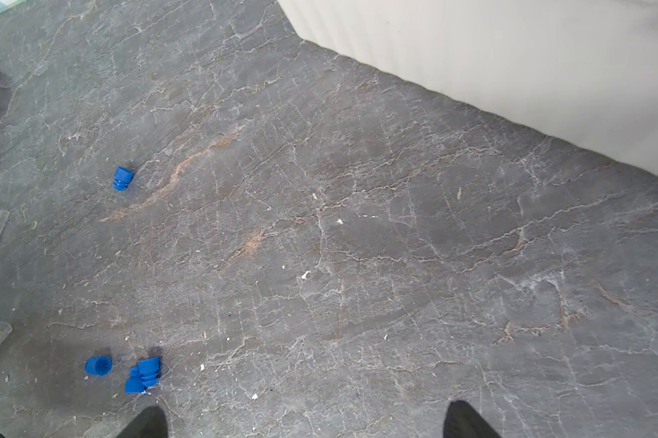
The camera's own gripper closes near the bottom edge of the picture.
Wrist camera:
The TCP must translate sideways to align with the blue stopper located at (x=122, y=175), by 18.6 centimeters to the left.
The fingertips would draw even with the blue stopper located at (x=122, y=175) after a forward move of 28.3 centimeters.
